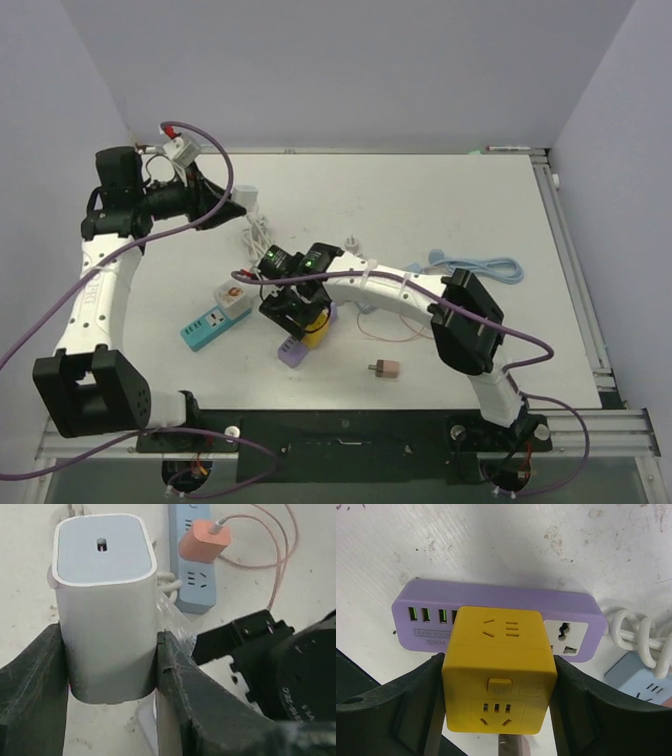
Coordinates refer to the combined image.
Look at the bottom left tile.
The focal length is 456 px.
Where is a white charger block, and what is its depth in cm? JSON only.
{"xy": [104, 594], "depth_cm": 11.2}
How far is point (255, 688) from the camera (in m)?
0.275
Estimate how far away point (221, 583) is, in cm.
54.0
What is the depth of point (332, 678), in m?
0.184
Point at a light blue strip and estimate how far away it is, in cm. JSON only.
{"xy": [197, 597], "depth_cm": 48.9}
